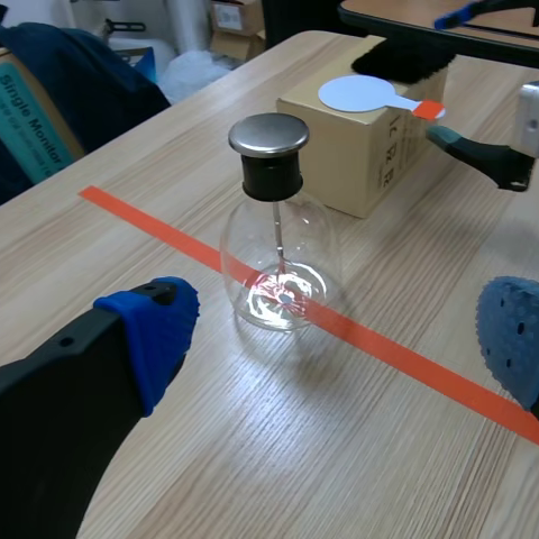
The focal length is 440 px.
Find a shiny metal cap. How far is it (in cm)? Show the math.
Location: (268, 135)
Opposite edges: (229, 135), (308, 135)
Apparent size = 308 - 229 = 79 px
Real size ~ 4.7 cm
Distance from the camera = focal length * real size / apparent size = 440 * 4.7 / 79 = 26.2 cm
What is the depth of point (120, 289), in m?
0.40
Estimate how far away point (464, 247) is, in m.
0.40
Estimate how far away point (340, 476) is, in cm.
27.8
